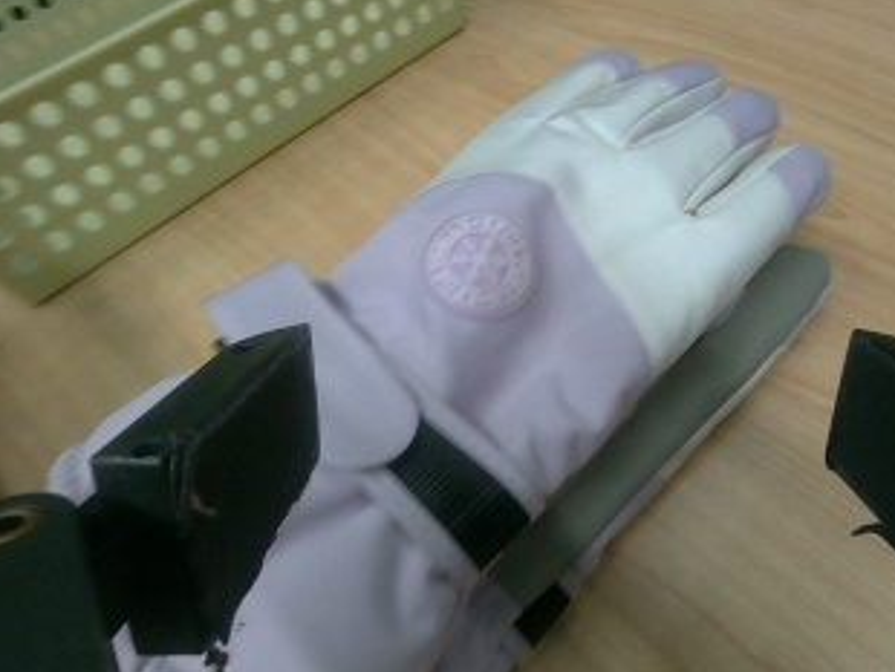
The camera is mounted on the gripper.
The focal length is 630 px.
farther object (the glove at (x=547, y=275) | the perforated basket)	perforated basket
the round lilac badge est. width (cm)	2.7
